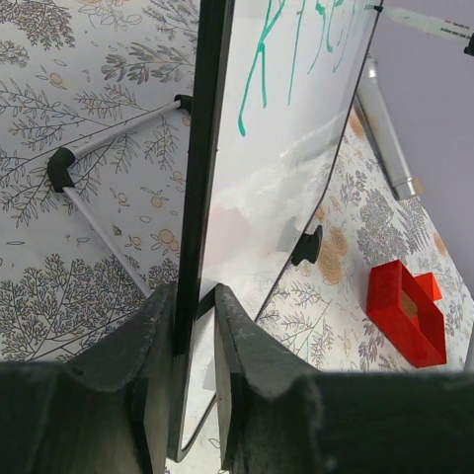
[INFO] lateral correction for the whiteboard at (299, 41): right
[INFO] lens-to-marker distance: 27 cm
[INFO] remaining stroke from the gripper tips to the whiteboard at (299, 41): 5 cm
[INFO] the marker L-R distance from jaws: 15 cm right
